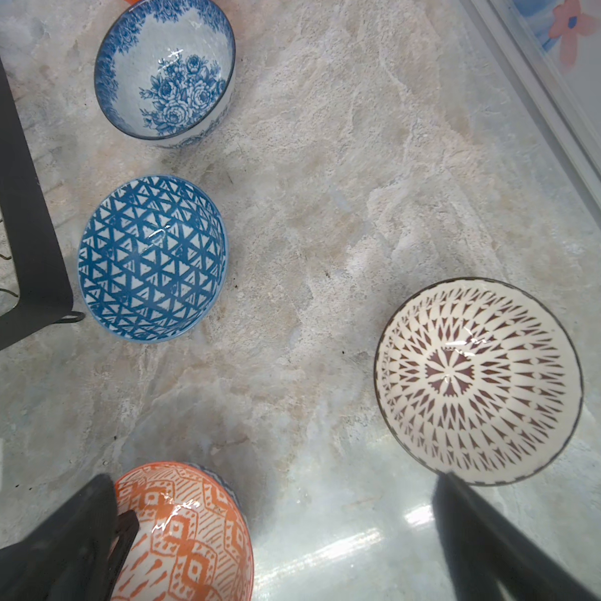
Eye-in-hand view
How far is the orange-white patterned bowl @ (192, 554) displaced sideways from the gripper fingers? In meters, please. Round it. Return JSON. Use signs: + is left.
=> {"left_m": 0.06}
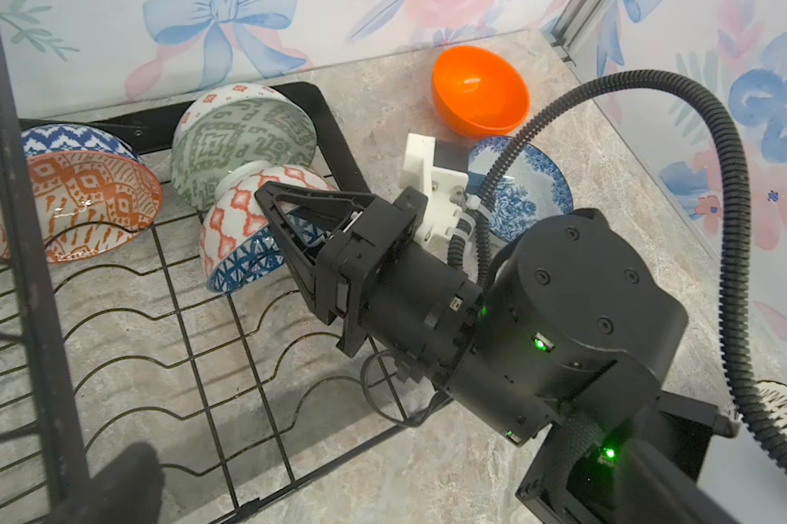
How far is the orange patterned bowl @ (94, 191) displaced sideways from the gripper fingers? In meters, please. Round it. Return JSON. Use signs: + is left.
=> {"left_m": 0.23}
